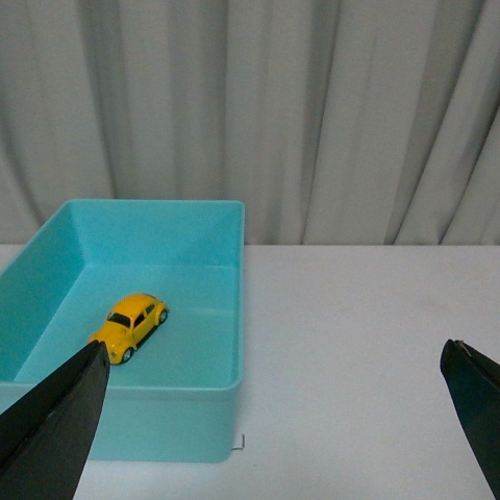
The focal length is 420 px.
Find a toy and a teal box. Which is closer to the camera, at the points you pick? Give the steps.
Toy: at (139, 313), depth ≈ 43.5 cm
Teal box: at (101, 250), depth ≈ 57.1 cm
Depths: 43.5 < 57.1
Closer: toy
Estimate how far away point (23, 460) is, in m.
0.07
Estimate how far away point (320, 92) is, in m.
0.52
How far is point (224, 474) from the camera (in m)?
0.33
